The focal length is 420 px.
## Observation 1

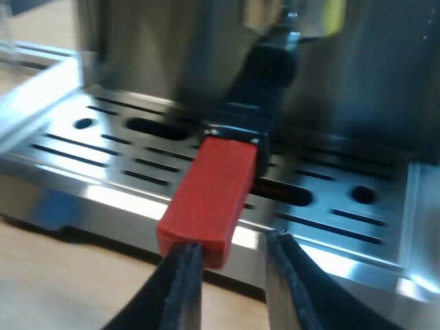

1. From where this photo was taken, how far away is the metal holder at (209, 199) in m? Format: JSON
{"value_m": 0.127}
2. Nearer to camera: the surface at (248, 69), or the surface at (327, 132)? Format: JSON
{"value": "surface at (248, 69)"}
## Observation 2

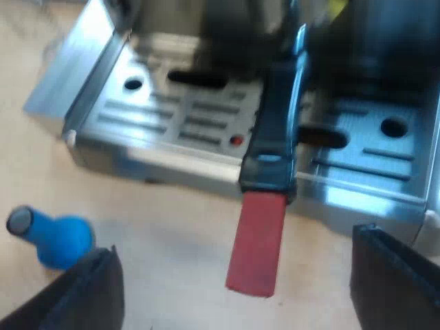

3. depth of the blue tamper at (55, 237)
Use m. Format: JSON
{"value_m": 0.342}
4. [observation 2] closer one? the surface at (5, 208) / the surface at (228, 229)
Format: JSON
{"value": "surface at (228, 229)"}
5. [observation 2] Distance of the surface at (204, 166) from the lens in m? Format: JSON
{"value_m": 0.327}
